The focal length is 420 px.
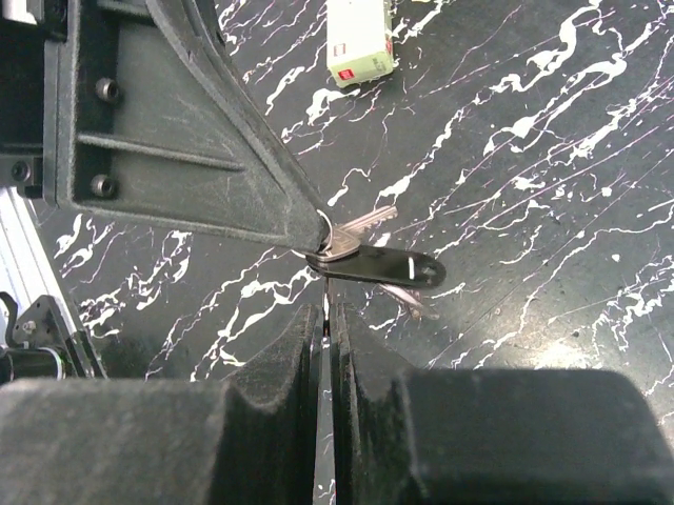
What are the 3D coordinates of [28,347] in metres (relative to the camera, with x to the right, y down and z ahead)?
(-0.339, 0.100, 0.450)

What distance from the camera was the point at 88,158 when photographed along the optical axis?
126 mm

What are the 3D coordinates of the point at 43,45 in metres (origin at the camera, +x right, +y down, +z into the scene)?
(-0.087, -0.062, 0.121)

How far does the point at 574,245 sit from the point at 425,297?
112mm

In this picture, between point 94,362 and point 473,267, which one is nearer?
point 473,267

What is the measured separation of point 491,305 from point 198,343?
0.266m

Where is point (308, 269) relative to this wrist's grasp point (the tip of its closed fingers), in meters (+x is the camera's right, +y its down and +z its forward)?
(-0.018, -0.005, 0.220)

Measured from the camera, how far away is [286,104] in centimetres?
42.2

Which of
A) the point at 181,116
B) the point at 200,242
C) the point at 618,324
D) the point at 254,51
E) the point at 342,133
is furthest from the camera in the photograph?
the point at 254,51

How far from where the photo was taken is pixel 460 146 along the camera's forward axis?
0.343m

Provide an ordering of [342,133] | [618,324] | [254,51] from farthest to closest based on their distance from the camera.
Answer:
[254,51]
[342,133]
[618,324]

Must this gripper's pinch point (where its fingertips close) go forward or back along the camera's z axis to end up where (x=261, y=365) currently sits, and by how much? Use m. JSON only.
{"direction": "back", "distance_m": 0.062}

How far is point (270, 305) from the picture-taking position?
375mm

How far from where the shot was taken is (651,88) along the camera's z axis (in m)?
0.300

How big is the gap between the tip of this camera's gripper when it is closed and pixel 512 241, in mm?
215

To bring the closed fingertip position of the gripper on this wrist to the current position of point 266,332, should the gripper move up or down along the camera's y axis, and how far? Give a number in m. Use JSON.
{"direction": "down", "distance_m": 0.051}

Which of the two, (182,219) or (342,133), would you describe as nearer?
(182,219)

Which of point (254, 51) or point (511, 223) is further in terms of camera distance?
point (254, 51)

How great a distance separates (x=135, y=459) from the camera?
0.096 feet

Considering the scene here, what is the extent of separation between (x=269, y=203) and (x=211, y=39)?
2.30 inches

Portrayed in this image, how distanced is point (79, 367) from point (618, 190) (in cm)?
52.7

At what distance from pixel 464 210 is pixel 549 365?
0.422 ft

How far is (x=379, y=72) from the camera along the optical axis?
0.379 meters

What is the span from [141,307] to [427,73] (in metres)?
0.365

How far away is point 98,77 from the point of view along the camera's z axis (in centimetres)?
12.2

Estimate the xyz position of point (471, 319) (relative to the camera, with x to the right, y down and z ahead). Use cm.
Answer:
(10.0, 4.7, 30.9)

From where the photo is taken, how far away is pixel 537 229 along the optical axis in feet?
1.004
